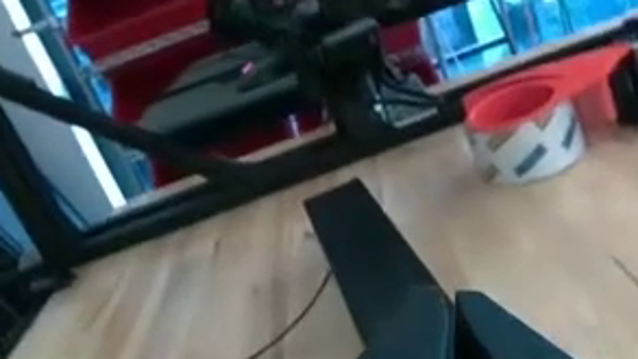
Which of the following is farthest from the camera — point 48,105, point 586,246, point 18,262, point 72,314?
point 18,262

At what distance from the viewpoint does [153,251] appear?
0.749m

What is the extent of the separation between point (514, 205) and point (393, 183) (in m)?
0.154

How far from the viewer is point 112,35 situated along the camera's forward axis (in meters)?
2.211

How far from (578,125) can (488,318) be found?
0.516 m

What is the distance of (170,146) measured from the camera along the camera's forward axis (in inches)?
29.98

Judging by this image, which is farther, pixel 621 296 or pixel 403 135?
pixel 403 135

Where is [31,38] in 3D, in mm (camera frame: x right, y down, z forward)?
(-1153, -570, 2991)

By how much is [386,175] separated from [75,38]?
5.996ft

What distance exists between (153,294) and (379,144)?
0.281m

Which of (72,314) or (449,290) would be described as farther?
(72,314)

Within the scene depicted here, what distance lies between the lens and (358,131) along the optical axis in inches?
30.01

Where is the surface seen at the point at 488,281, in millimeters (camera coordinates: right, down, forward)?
(111, 67, 451)

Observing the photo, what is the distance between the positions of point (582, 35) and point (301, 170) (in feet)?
1.205

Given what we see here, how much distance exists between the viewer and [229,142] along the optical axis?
3.761 feet

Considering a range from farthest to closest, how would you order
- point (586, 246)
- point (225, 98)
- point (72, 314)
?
point (225, 98)
point (72, 314)
point (586, 246)

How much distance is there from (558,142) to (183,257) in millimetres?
371

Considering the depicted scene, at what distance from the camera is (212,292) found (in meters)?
0.603

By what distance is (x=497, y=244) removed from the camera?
0.491m

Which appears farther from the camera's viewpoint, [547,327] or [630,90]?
[630,90]

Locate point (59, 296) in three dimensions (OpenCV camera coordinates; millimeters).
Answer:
(-259, 119, 733)

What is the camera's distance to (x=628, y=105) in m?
0.569

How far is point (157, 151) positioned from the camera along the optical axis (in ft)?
2.495
